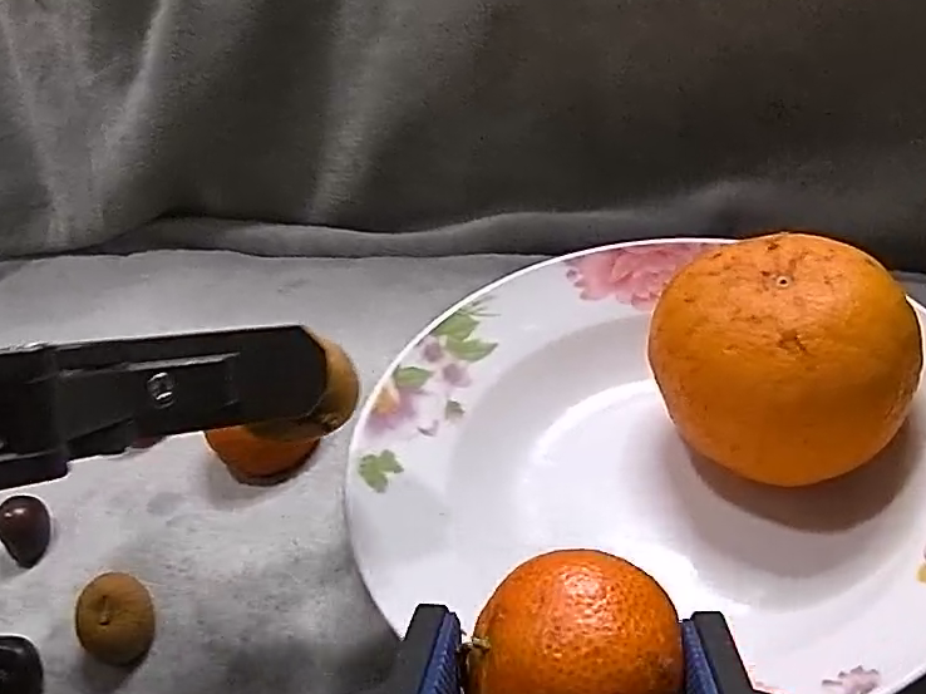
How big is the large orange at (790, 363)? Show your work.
Physical size ≈ 6.6 cm
Edge pixels: (749, 238), (829, 479)
Apparent size = √((829 − 749)² + (479 − 238)²) = 254 px
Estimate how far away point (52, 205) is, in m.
0.393
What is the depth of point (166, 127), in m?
0.321
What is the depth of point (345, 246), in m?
0.358
